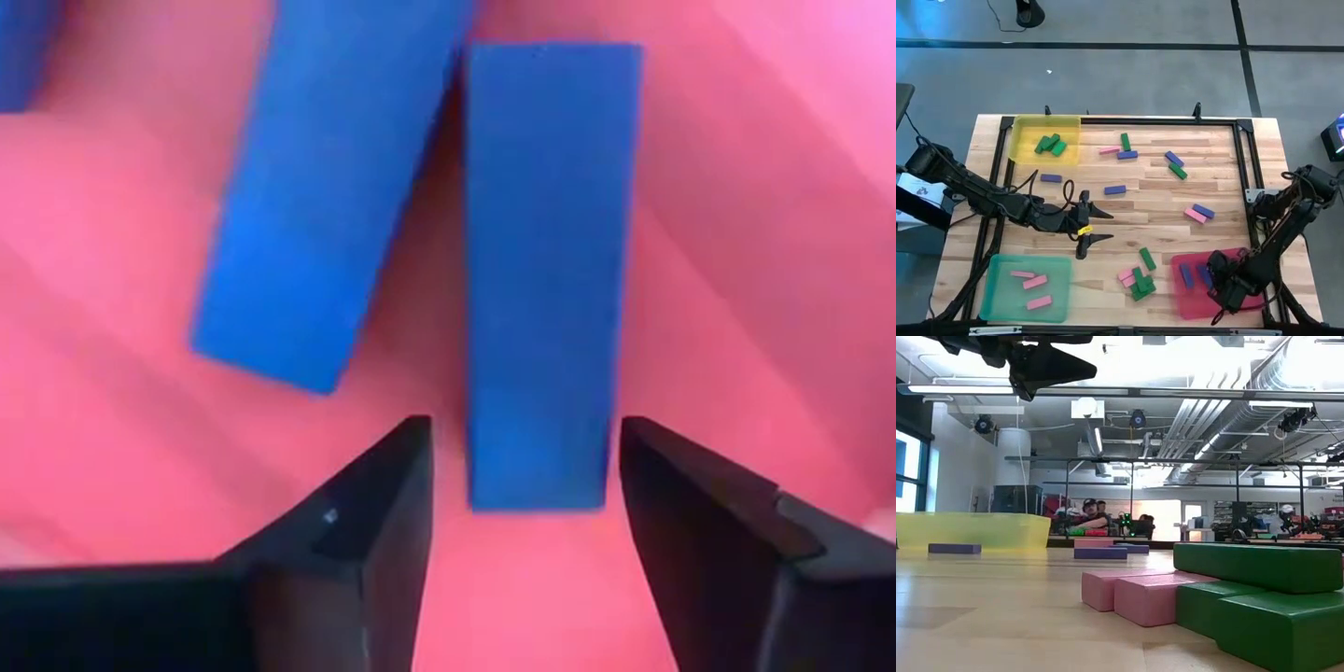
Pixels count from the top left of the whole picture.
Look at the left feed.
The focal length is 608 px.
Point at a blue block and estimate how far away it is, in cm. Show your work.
Pixel: (550, 262)
Opposite edges: (553, 43), (553, 511)
Apparent size = 511 - 43 = 468 px
Actual size: about 7.4 cm
Distance = focal length * actual size / apparent size = 608 * 7.4 / 468 = 9.6 cm
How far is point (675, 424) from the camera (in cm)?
12.1
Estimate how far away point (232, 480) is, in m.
0.125
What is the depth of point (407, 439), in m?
0.093
